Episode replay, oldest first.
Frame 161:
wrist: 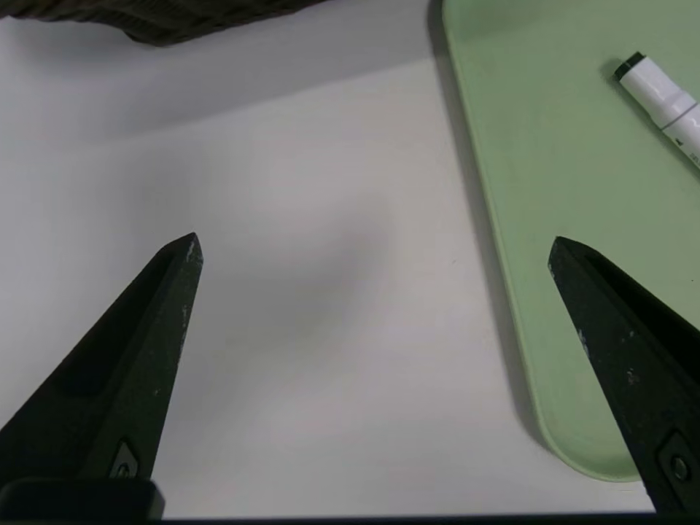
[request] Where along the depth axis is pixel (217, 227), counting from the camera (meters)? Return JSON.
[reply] {"estimate_m": 0.264}
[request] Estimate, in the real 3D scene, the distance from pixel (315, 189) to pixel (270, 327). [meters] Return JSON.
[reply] {"estimate_m": 0.079}
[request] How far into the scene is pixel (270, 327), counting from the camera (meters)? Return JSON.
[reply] {"estimate_m": 0.254}
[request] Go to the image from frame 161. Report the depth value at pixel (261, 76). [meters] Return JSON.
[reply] {"estimate_m": 0.269}
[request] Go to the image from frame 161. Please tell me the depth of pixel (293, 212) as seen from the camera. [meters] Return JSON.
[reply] {"estimate_m": 0.259}
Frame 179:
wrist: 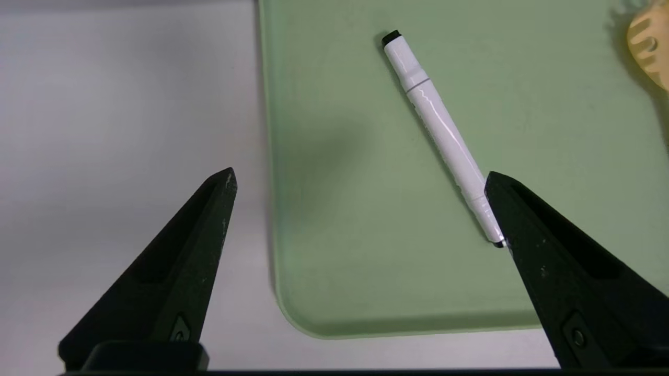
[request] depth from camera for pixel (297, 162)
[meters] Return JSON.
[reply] {"estimate_m": 0.225}
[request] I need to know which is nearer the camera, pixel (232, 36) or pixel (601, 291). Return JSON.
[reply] {"estimate": "pixel (601, 291)"}
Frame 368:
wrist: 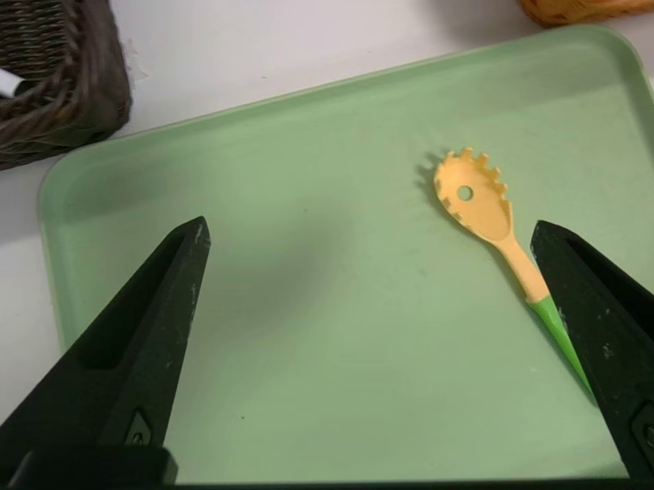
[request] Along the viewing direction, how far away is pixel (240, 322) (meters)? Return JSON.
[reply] {"estimate_m": 0.265}
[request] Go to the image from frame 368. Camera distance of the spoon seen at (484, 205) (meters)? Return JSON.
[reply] {"estimate_m": 0.264}
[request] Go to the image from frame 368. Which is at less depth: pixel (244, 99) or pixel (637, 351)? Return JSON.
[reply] {"estimate": "pixel (637, 351)"}
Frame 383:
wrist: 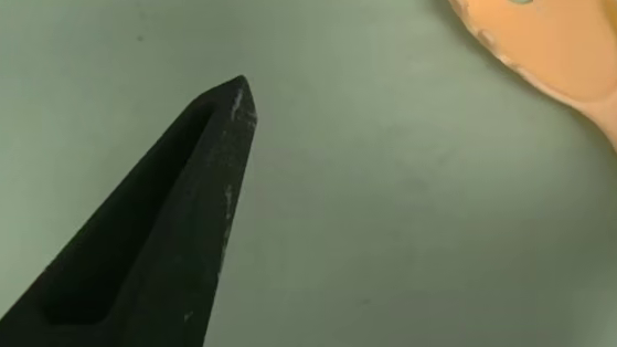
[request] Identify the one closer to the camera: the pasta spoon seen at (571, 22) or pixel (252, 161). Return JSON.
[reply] {"estimate": "pasta spoon seen at (571, 22)"}
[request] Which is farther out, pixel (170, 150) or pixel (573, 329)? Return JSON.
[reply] {"estimate": "pixel (573, 329)"}
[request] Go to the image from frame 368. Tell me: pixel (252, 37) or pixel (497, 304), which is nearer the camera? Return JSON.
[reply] {"estimate": "pixel (497, 304)"}
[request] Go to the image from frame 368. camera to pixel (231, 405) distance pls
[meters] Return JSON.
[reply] {"estimate_m": 0.257}
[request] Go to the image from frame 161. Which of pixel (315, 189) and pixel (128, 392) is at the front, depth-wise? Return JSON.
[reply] {"estimate": "pixel (128, 392)"}
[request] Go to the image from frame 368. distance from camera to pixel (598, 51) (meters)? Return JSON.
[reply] {"estimate_m": 0.281}
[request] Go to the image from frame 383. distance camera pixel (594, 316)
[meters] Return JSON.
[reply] {"estimate_m": 0.158}
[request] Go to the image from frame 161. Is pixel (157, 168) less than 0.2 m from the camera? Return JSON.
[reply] {"estimate": false}
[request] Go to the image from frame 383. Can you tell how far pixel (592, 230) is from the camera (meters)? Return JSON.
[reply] {"estimate_m": 0.160}
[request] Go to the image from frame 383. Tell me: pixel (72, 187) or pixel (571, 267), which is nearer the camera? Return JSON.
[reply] {"estimate": "pixel (571, 267)"}
